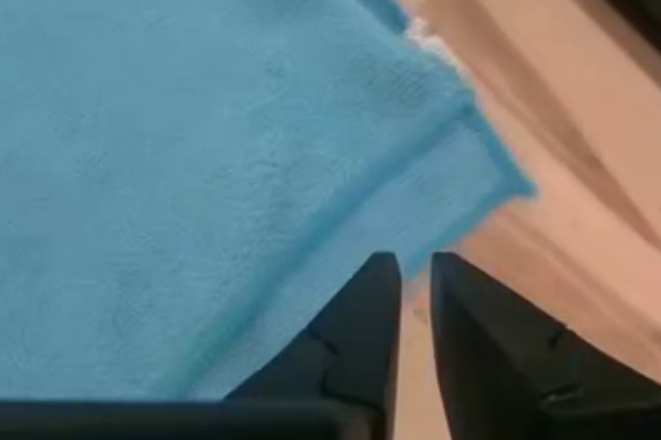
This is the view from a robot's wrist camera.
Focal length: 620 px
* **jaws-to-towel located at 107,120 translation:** 0.079 m to the left; 0.008 m up; 0.069 m forward.
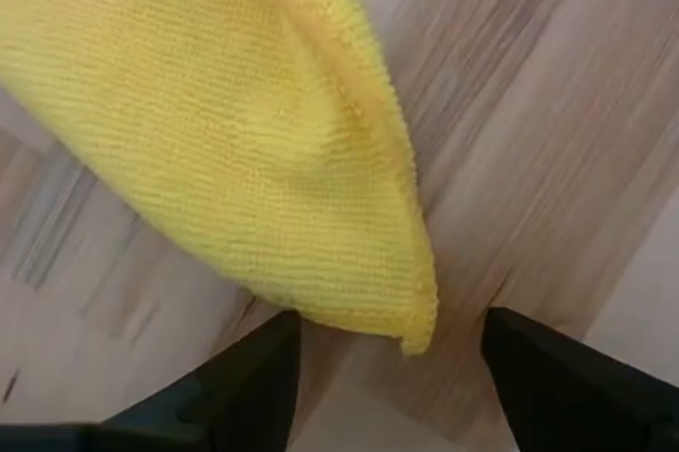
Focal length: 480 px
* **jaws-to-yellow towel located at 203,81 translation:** 0.041 m to the left; 0.054 m up; 0.011 m forward.
